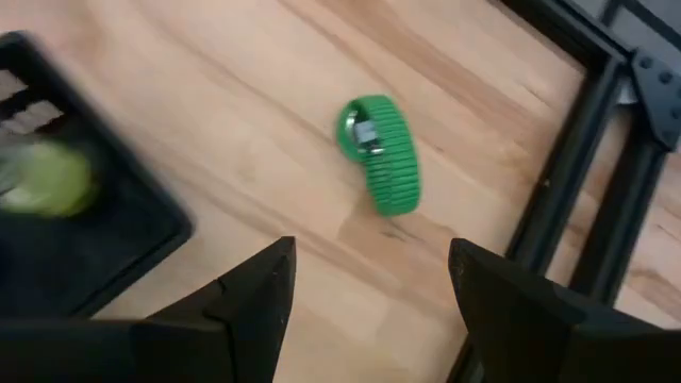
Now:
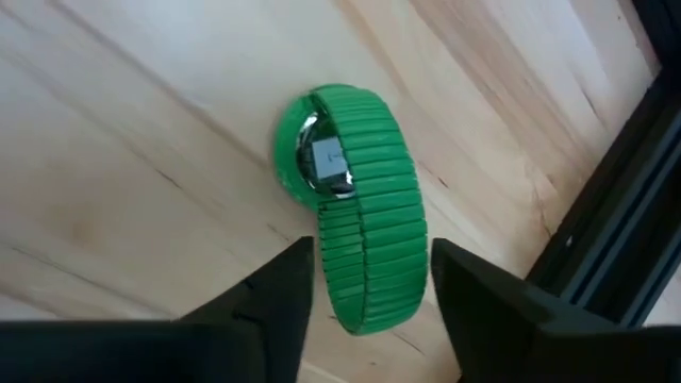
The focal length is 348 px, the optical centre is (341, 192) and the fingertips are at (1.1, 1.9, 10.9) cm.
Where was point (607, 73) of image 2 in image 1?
[543, 78]
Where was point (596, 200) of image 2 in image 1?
[560, 154]
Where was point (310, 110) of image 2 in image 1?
[352, 109]
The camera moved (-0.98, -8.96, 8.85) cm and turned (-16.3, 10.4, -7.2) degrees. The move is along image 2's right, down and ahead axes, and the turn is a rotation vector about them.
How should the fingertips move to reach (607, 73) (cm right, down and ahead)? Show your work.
In image 1: (543, 78)
Lens distortion: small
Without the rotation = (543, 78) rotated by (16.3, -10.4, 7.2) degrees = (504, -4)
Disparity in x = 504 - 607 = -103 px
Pixels from centre = 504 - 341 = 163 px
Depth = (focal length × move right - pixels from centre × move ahead) / disparity = (348 × (-0.98) - 163 × 8.85) / (-103) = (-341.04 - 1442.55) / (-103) = -1783.59 / (-103) = 17.3 cm
Right of the camera ≈ 13.4 cm
Down from the camera ≈ -6.0 cm
From the fingertips = (right, down, depth) - fingertips = (13.4, -6.0, 17.3) - (1.1, 1.9, 10.9) = (12.3, -7.9, 6.4) cm
Between the fingers? no
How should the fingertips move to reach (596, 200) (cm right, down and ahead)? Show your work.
In image 1: (560, 154)
Lens distortion: small
Without the rotation = (560, 154) rotated by (16.3, -10.4, 7.2) degrees = (499, 81)
Disparity in y = 81 - 200 = -119 px
Pixels from centre = 81 - 192 = -111 px
Depth = (focal length × move down - pixels from centre × move ahead) / disparity = (348 × (-8.96) - (-111) × 8.85) / (-119) = (-3118.08 - (-982.35)) / (-119) = -2135.73 / (-119) = 17.9 cm
Right of the camera ≈ 13.3 cm
Down from the camera ≈ 0.4 cm
From the fingertips = (right, down, depth) - fingertips = (13.3, 0.4, 17.9) - (1.1, 1.9, 10.9) = (12.2, -1.5, 7.0) cm
Between the fingers? no
